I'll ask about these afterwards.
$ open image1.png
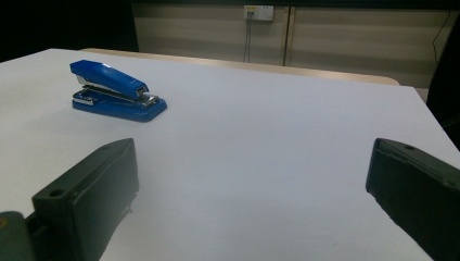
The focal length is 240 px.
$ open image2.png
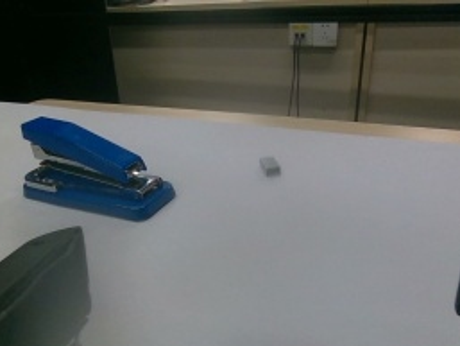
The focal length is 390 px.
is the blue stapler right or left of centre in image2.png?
left
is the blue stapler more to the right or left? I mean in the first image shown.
left
